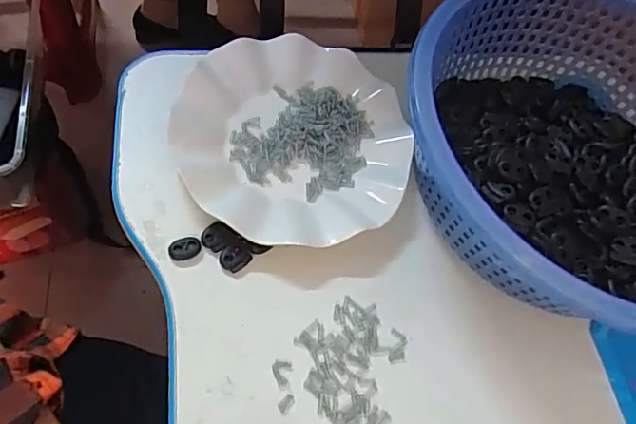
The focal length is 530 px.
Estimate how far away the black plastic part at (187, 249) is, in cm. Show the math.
Endpoints: (167, 249), (201, 249)
Physical span ~ 2.3 cm
Span in pixels = 201 - 167 = 34 px
Distance from the camera = focal length * physical span / span in pixels = 530 * 2.3 / 34 = 35.9 cm
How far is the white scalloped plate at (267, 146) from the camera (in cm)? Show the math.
Endpoints: (168, 140), (414, 140)
Physical span ~ 18.8 cm
Span in pixels = 414 - 168 = 246 px
Distance from the camera = focal length * physical span / span in pixels = 530 * 18.8 / 246 = 40.5 cm
